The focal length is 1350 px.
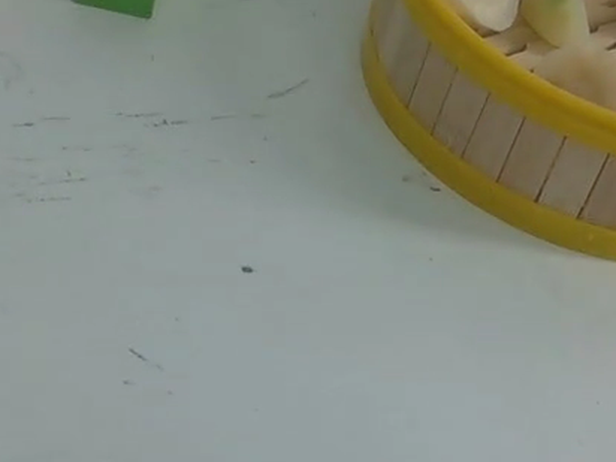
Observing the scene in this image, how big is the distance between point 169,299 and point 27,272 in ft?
0.167

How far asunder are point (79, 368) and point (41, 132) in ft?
0.401

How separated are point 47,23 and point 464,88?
18.5 centimetres

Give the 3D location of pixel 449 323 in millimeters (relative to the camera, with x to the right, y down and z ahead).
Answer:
(54, 35, 513)

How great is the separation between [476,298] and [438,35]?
0.361 ft

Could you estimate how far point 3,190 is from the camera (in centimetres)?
50.8

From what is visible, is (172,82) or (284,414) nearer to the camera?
(284,414)

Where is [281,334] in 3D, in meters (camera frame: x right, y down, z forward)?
(-0.009, 0.037, 0.488)

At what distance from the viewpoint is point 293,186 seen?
55.0cm

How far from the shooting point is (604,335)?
20.86 inches

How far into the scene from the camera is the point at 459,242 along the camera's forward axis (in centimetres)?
55.0

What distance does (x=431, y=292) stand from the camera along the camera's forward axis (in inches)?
20.60

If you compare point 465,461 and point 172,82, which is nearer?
point 465,461

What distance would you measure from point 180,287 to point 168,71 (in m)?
0.130

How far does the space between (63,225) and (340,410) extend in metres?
0.125

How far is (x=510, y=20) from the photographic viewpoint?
615 millimetres

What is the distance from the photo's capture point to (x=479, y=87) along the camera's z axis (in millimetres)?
543

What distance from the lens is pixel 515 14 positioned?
61.9 cm

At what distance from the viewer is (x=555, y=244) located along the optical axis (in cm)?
56.3

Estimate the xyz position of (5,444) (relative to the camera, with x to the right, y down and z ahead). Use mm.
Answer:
(-95, 67, 426)
